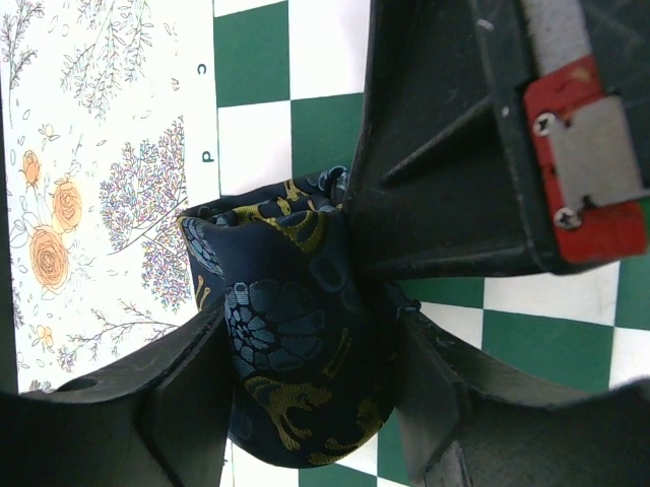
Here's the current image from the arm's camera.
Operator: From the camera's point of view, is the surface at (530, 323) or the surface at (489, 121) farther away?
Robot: The surface at (530, 323)
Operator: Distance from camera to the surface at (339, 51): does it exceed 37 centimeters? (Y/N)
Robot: N
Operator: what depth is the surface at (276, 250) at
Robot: About 10.9 centimeters
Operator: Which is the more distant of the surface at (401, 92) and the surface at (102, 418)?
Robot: The surface at (401, 92)
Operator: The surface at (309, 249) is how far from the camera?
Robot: About 11.2 centimeters
